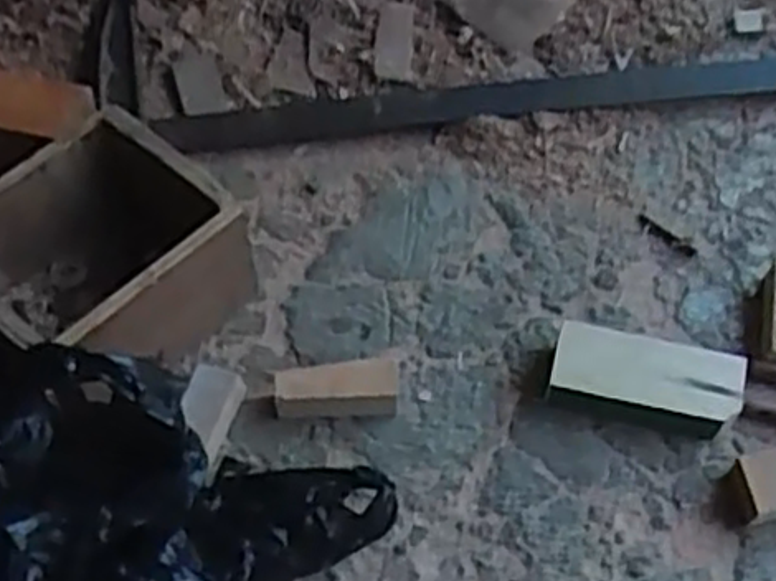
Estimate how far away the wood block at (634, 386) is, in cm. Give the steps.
Edges: (551, 358), (744, 401)
Real size ~ 13.3 cm
Apparent size = sqrt((744 - 551)**2 + (401 - 358)**2) = 198 px
Focal length ~ 1090 px
Distance = focal length * real size / apparent size = 1090 * 13.3 / 198 = 73.2 cm
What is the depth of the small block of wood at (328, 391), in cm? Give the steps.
Edges: (273, 391), (399, 385)
Real size ~ 8.3 cm
Apparent size = sqrt((399 - 273)**2 + (391 - 385)**2) = 126 px
Distance = focal length * real size / apparent size = 1090 * 8.3 / 126 = 71.8 cm
